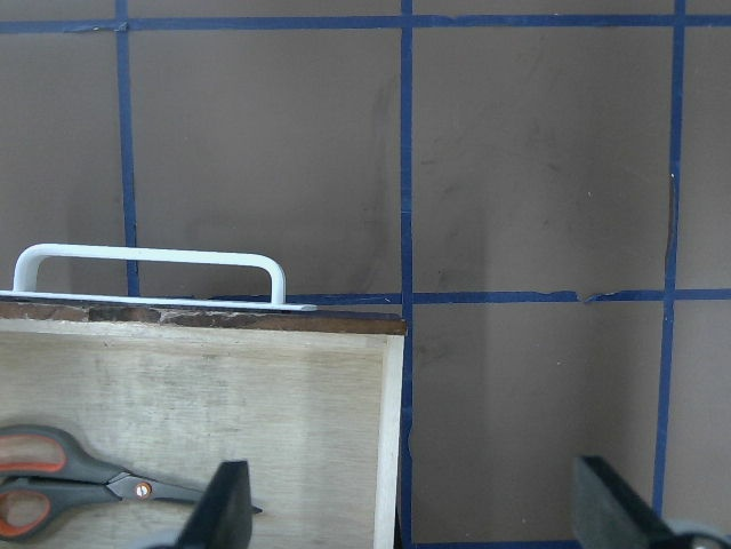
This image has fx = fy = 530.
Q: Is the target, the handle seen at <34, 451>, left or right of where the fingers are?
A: left
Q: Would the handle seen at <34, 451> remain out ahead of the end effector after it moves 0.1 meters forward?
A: yes
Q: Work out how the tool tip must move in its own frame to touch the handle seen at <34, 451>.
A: 0.229 meters to the left, 0.073 meters down and 0.177 meters forward
